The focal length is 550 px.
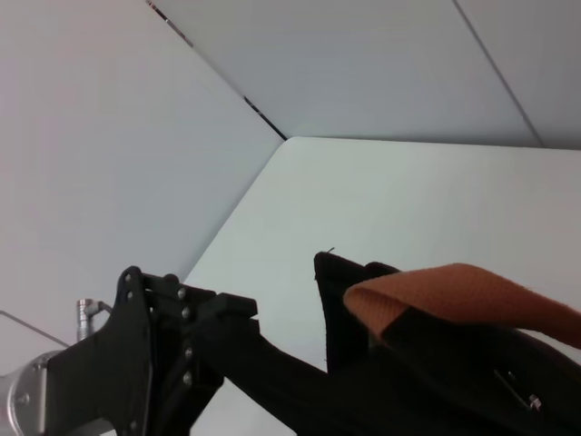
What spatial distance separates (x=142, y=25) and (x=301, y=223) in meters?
0.323

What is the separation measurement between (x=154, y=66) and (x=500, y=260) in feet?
1.637

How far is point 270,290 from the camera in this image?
2.023 feet

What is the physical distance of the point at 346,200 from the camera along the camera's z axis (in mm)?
627

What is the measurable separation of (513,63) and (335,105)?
0.839 feet

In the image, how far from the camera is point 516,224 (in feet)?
1.488

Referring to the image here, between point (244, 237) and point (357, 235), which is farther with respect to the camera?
point (244, 237)

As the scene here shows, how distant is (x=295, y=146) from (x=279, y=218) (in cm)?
14.2

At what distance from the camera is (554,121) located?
46.7 cm

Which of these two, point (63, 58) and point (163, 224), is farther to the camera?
point (163, 224)

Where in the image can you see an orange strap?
(455, 290)

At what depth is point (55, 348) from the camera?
0.702 meters

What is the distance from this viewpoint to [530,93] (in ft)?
1.485

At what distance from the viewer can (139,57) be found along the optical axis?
2.308 ft

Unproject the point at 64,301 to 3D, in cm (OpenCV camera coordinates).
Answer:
(-29.2, 10.3, 69.7)

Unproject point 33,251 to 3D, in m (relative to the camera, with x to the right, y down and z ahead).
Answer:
(-0.318, 0.038, 0.668)

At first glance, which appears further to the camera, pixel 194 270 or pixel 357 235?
pixel 194 270

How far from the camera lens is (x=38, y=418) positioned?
27.1 centimetres

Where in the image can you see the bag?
[427,381]
